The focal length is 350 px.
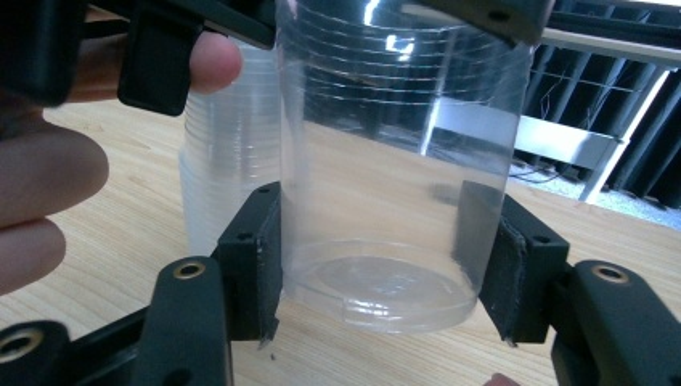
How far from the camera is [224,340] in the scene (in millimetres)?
51

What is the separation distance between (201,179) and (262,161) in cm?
3.2

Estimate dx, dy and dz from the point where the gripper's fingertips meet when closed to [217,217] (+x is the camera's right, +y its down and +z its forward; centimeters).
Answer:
(-7.5, 0.7, 7.7)

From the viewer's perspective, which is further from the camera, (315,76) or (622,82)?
(622,82)

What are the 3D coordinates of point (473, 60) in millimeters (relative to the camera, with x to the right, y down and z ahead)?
(25, -25, 66)

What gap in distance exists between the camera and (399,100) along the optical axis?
0.224 ft

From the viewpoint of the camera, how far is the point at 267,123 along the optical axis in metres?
0.173

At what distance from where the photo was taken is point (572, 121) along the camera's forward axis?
1.785 metres

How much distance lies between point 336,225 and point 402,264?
1.7 centimetres

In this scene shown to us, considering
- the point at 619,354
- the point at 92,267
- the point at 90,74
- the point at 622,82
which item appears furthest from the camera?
the point at 622,82

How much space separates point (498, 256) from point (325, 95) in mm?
55

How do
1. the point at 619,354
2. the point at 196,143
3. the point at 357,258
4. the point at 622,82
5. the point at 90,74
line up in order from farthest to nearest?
1. the point at 622,82
2. the point at 196,143
3. the point at 90,74
4. the point at 357,258
5. the point at 619,354

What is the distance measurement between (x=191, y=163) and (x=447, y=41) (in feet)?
0.469

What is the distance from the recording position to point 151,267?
237 mm

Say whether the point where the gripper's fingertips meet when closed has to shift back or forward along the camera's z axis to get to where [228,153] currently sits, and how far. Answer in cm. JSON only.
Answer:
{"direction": "forward", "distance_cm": 6.2}

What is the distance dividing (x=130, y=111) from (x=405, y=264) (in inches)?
19.59

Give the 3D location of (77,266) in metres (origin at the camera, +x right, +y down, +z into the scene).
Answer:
(-0.173, 0.049, 0.229)

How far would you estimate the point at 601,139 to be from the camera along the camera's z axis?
140.3cm

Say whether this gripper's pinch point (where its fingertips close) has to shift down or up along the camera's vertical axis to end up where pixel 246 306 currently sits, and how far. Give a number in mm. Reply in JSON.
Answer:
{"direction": "down", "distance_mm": 18}

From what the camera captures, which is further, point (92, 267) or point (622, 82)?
point (622, 82)

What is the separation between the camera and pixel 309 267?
0.081 metres

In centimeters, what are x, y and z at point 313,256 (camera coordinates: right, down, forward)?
(-0.6, 1.5, 8.0)

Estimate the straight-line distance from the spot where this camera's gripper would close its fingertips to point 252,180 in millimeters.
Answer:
92

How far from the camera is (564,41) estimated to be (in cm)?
104.5

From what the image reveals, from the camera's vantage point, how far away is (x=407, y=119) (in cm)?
6.9

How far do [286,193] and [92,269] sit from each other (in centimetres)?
21.5

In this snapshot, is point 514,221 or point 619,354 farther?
point 514,221
